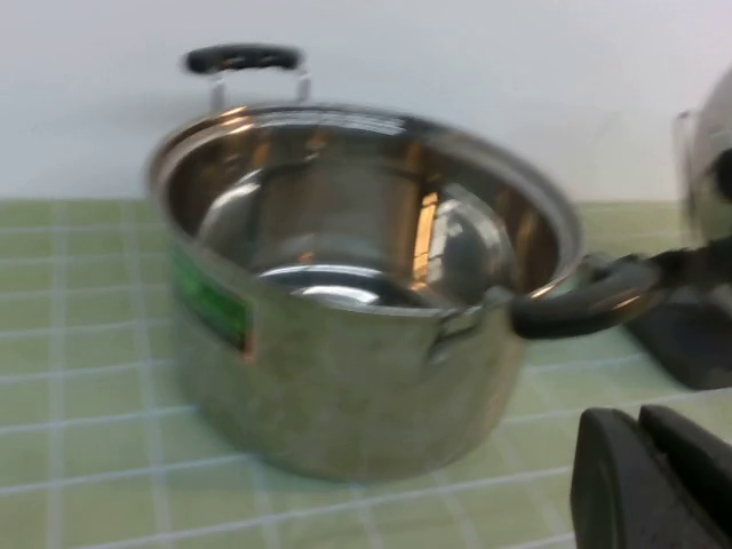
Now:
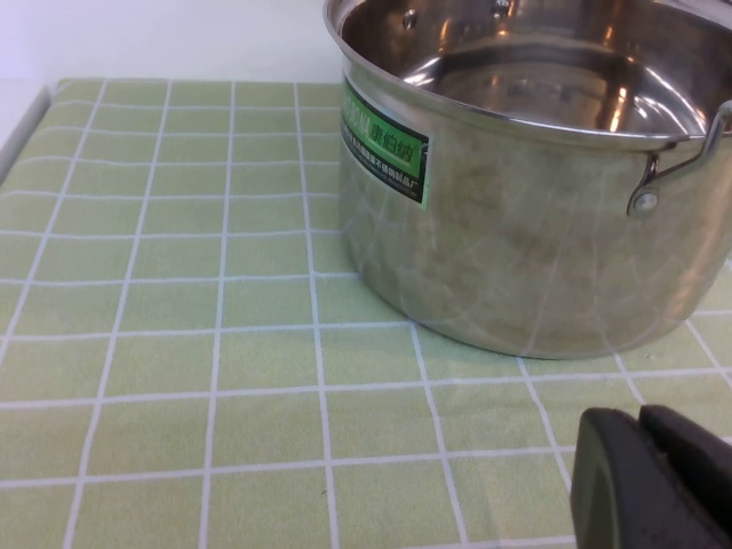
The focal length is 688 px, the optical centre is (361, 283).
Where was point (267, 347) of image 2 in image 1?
[103, 500]
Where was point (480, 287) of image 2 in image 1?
[309, 426]
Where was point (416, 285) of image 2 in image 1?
[251, 424]
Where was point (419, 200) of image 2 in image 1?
[247, 353]
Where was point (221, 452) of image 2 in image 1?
out of view
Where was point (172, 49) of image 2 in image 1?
out of view
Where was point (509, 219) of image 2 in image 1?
[328, 371]
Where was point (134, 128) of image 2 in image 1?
out of view
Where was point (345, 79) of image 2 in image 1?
[172, 239]
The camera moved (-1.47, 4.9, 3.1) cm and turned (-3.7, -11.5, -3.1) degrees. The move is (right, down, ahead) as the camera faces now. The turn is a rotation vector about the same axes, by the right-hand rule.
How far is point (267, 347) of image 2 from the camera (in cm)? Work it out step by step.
In image 1: (103, 500)
Lens distortion: small
Without the rotation = (103, 500) rotated by (3.7, 11.5, 3.1) degrees = (245, 432)
Parallax in y = 432 - 347 = 85 px
Pixels from centre = 432 - 283 = 149 px
Depth = (focal length * move down - pixels from centre * move ahead) / parallax = (688 * 4.9 - 149 * 3.1) / 85 = (3371.2 - 461.9) / 85 = 2909.3 / 85 = 34.2 cm
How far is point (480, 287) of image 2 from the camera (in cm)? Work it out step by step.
In image 1: (309, 426)
Lens distortion: small
Without the rotation = (309, 426) rotated by (3.7, 11.5, 3.1) degrees = (441, 381)
Parallax in y = 381 - 287 = 94 px
Pixels from centre = 381 - 283 = 98 px
Depth = (focal length * move down - pixels from centre * move ahead) / parallax = (688 * 4.9 - 98 * 3.1) / 94 = (3371.2 - 303.8) / 94 = 3067.4 / 94 = 32.6 cm
